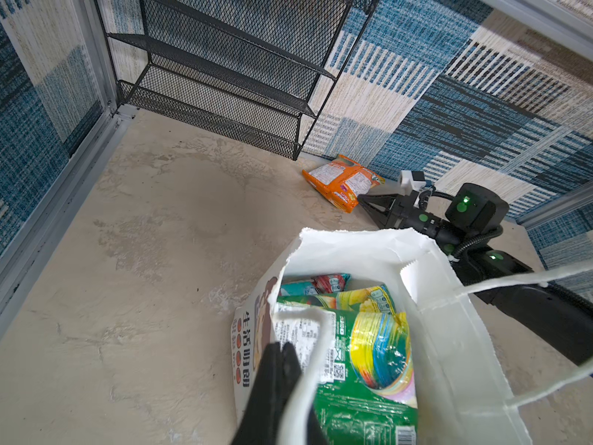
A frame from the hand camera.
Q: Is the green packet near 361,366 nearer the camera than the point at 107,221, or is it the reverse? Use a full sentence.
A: Between the green packet near 361,366 and the point at 107,221, the one more in the foreground is the green packet near 361,366.
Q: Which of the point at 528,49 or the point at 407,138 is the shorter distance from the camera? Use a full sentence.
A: From the camera's viewpoint, the closer of the point at 528,49 and the point at 407,138 is the point at 528,49.
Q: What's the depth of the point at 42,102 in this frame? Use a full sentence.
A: From where the picture was taken, the point at 42,102 is about 364 millimeters away.
